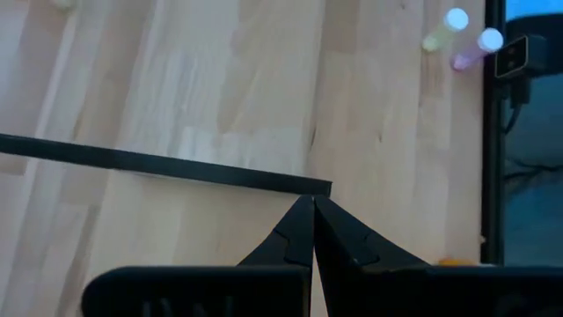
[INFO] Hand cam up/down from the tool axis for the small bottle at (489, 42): up
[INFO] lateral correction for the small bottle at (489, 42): right
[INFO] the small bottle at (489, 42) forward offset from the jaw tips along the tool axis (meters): 0.269
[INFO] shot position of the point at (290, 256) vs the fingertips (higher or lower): lower
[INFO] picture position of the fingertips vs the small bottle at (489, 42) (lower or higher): lower
